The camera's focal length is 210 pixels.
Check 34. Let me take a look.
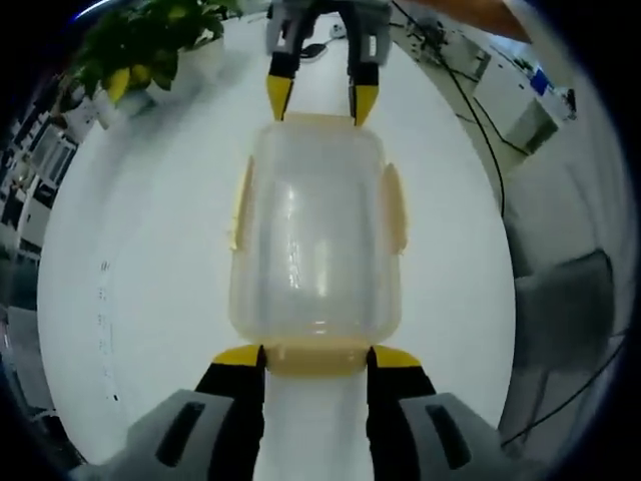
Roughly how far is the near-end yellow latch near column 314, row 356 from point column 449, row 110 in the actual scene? About 45.7 centimeters.
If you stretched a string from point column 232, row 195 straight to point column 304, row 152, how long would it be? They're about 10.4 centimeters apart.
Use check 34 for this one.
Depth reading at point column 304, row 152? The camera is 17.7 centimeters from point column 304, row 152.
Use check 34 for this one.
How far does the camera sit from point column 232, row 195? It's roughly 22.7 centimeters from the lens.
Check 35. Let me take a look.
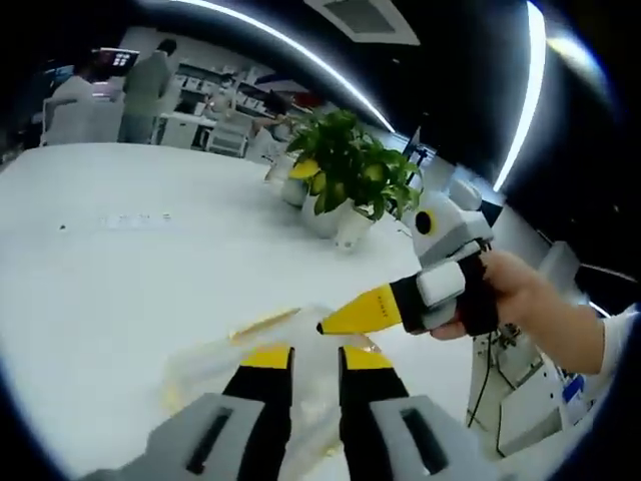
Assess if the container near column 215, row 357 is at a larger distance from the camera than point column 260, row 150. No
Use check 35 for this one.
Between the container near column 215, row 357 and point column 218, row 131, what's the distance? About 280.1 centimeters.
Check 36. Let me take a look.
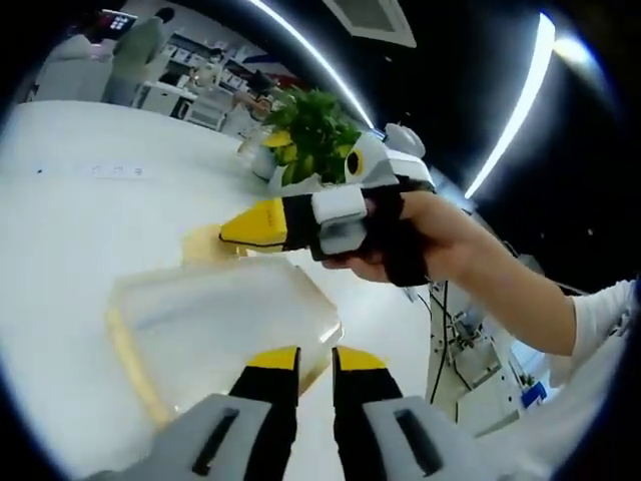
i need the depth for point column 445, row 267 About 15.4 centimeters.
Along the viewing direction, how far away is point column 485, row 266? Depth: 13.7 centimeters.
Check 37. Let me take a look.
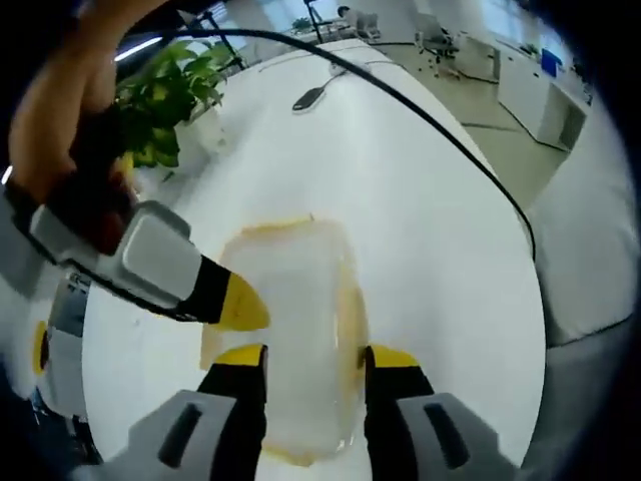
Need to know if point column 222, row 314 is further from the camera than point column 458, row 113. No
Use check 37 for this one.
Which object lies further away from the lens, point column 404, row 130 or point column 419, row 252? Point column 404, row 130, I'd say.
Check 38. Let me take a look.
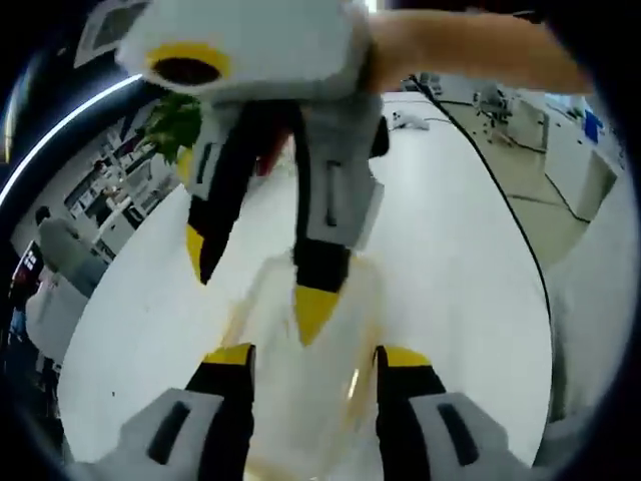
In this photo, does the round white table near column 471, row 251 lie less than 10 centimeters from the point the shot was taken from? No
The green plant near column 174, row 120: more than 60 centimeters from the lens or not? No
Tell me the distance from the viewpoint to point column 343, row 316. Close to 21.2 centimeters.
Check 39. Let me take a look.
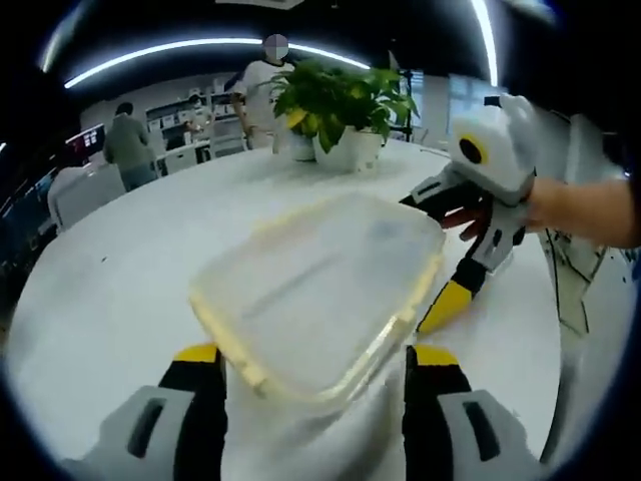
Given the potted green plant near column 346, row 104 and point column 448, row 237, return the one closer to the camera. Point column 448, row 237, by the look of it.
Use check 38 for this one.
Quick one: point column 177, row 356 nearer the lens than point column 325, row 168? No
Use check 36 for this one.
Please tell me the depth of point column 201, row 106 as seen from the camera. The depth is 189.1 centimeters.
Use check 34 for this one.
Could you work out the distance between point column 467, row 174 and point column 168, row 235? Just about 41.8 centimeters.
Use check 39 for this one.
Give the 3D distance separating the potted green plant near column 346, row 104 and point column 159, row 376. They're about 56.0 centimeters apart.
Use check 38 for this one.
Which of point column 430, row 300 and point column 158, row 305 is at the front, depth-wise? Point column 430, row 300 is in front.
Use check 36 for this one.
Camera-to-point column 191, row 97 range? The depth is 178.5 centimeters.
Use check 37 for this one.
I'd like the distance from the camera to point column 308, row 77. I'd say 51.7 centimeters.
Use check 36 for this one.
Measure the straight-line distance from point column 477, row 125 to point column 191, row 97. Roughly 426.0 centimeters in a straight line.
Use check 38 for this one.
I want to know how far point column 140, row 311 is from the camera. 30.5 centimeters, roughly.
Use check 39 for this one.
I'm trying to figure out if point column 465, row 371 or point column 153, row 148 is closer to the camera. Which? Point column 465, row 371, it seems.
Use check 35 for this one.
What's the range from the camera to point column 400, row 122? Point column 400, row 122 sits about 431.3 centimeters away.
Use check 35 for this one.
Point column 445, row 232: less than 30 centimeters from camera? Yes
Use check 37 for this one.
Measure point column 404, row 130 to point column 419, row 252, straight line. ~21.4 centimeters
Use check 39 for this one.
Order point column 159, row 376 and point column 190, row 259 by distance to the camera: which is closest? Point column 159, row 376, I think.
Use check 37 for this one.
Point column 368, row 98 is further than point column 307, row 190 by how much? Depth difference is 8.2 centimeters.
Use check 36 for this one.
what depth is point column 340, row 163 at I'd estimate 47.8 centimeters.
